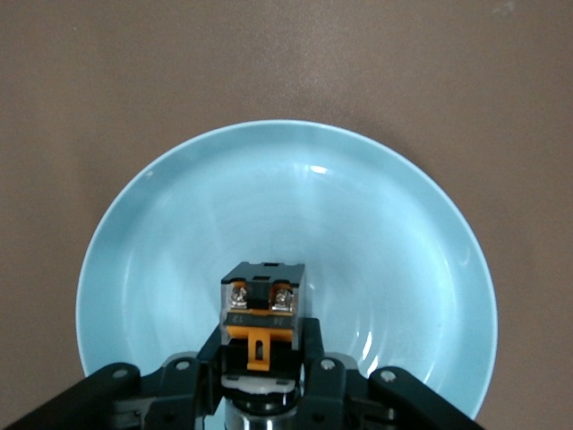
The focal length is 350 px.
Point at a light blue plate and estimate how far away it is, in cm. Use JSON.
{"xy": [319, 196], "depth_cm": 15.9}
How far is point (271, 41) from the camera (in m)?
0.157
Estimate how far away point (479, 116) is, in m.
0.156
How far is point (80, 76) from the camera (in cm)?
16.3
